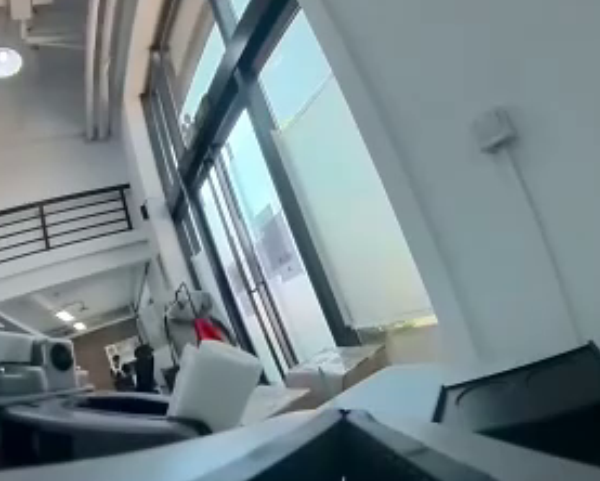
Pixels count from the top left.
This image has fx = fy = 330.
The range from the camera to the point at (280, 109) is 195cm.
The point at (338, 345) is at a depth of 181cm.
The point at (202, 148) lies at roughly 279cm from the camera.
Looking through the camera, the point at (131, 107) is about 447cm away.
The camera sees the point at (94, 176) at a depth of 492cm.
The point at (338, 328) has a depth from the camera of 181cm.
